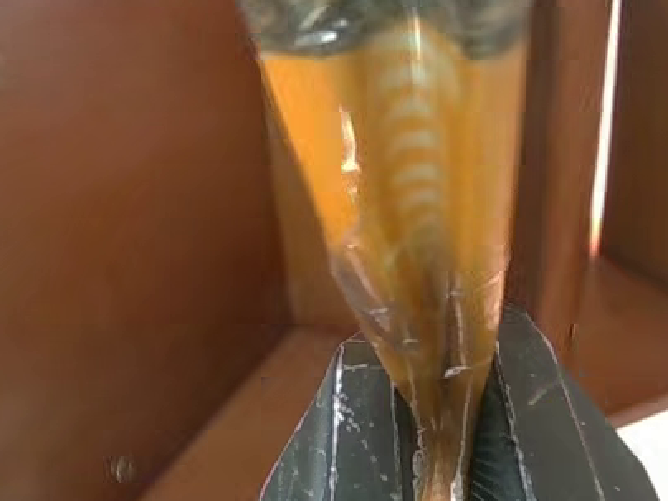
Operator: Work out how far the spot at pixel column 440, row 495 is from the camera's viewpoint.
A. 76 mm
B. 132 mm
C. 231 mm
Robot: A.
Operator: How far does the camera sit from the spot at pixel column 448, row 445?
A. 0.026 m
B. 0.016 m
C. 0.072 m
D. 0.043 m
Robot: C.
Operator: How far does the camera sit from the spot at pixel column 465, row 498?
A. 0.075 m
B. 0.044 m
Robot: A.
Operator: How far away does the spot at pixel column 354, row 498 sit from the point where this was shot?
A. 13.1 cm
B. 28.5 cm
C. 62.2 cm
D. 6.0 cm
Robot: D.
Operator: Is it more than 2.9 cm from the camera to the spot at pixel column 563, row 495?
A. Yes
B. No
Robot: A.
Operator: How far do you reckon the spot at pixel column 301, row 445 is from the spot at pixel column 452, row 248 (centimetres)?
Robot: 2.5 cm
